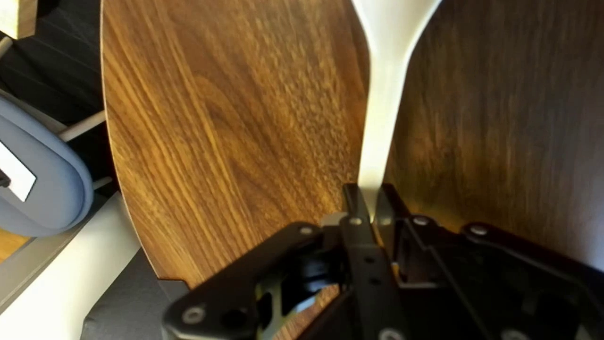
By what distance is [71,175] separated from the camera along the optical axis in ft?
4.357

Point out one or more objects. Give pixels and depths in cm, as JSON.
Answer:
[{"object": "dark wooden table", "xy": [246, 141], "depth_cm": 20.2}, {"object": "pale spoon", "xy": [384, 97], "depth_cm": 14.4}]

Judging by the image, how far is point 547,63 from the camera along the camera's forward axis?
147 millimetres

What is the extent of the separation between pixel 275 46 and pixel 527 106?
12.0cm

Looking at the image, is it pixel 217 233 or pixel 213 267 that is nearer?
pixel 217 233

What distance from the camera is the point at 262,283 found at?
9.5 cm

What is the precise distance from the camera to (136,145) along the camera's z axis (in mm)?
221

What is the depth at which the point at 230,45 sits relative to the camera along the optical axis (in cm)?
17.1

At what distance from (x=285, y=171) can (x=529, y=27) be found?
0.135 m

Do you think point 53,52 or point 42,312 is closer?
point 42,312

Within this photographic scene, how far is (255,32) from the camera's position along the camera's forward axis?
0.165 m

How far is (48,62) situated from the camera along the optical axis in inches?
61.37

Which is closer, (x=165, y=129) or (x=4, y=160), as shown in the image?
(x=165, y=129)

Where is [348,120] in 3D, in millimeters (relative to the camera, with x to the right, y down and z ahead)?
(23, -26, 180)

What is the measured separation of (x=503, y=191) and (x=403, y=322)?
14.1cm

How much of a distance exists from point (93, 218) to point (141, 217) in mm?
1695

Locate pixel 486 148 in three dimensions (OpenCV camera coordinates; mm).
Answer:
(90, -11, 173)

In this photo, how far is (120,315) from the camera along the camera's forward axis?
1252mm
